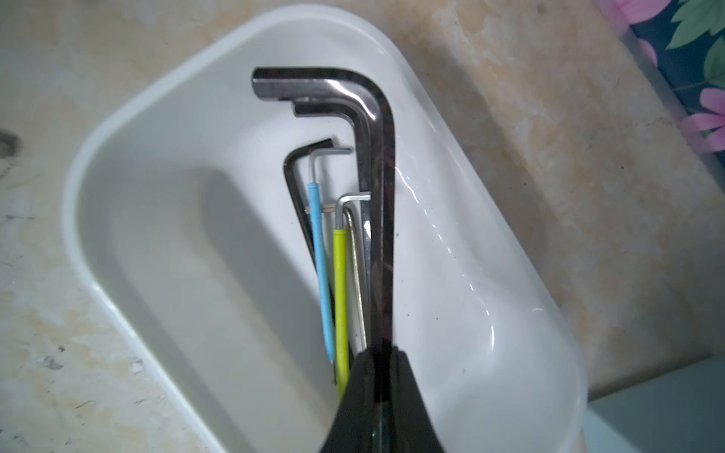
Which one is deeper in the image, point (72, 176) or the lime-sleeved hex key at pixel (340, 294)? the lime-sleeved hex key at pixel (340, 294)
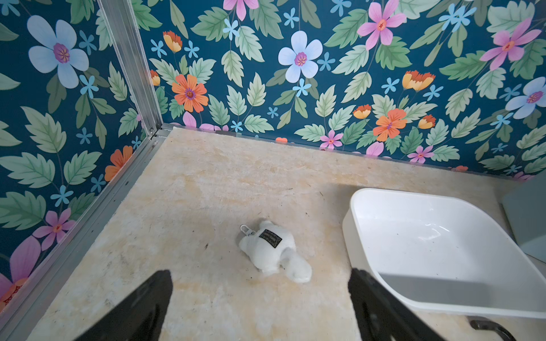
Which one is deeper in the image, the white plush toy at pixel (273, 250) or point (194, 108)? point (194, 108)
